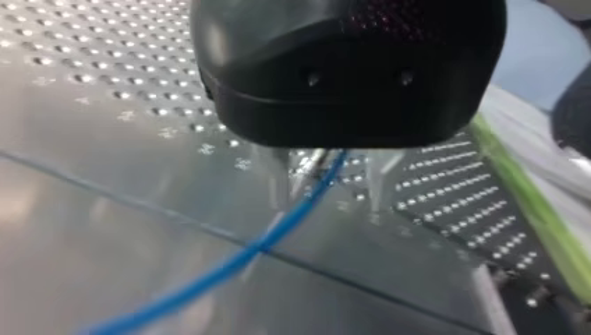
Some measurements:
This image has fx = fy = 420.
**Please report the distance between the lens and pixel (297, 41). (in cm) Format: JSON**
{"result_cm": 7.6}

**How far would I have to move to get from pixel (522, 292) to pixel (297, 41) in a straight line (cm)? Format: JSON**
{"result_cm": 22.2}

**Q: distance between pixel (34, 309) and pixel (425, 236) (cm)? Format: JSON**
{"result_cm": 19.5}

